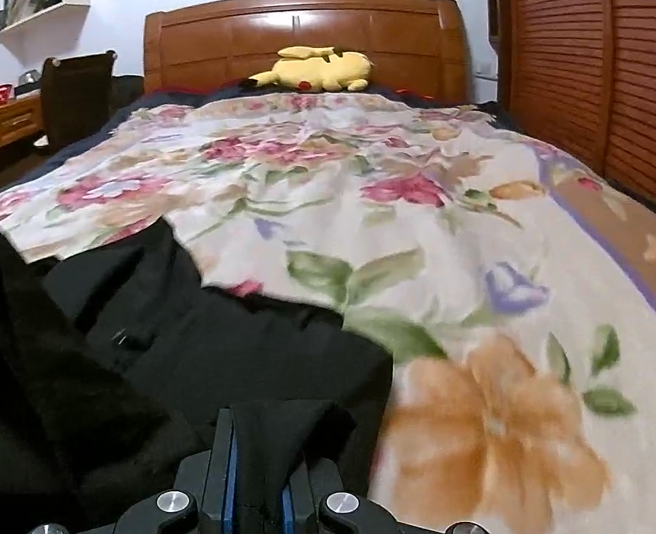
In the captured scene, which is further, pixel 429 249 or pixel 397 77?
pixel 397 77

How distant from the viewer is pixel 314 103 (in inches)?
59.99

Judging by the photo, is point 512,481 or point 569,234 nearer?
point 512,481

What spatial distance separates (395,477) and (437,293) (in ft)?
0.67

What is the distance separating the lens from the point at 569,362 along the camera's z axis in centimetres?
29.8

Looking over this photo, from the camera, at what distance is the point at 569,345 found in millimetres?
315

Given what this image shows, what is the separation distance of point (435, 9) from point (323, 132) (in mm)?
1047

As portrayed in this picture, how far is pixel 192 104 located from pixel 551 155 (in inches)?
56.86

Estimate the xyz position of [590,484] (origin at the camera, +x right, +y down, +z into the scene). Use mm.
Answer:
(163, 117, 198)

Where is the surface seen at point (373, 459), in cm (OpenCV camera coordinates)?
(2.7, 10.3, 22.1)

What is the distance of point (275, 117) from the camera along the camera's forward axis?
4.622 feet

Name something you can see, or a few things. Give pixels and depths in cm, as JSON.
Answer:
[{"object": "bed", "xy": [493, 279], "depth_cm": 40.7}]

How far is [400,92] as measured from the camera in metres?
1.65

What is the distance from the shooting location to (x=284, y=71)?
1.63 m

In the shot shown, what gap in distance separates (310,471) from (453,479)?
0.15 metres

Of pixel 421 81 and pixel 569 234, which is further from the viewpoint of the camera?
pixel 421 81

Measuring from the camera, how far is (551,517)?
0.18 m

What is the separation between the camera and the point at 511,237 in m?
0.49
